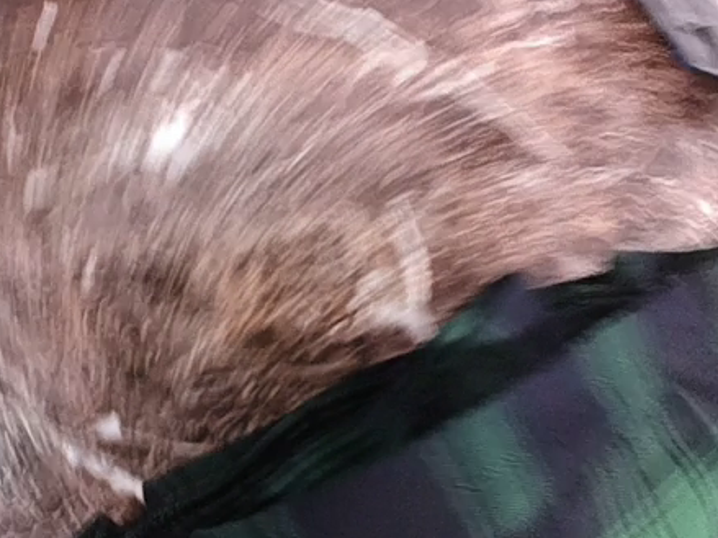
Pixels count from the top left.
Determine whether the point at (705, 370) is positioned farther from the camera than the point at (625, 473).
Yes
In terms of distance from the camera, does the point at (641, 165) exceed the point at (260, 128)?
Yes
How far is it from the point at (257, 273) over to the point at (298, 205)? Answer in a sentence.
I'd say 3.3 cm.
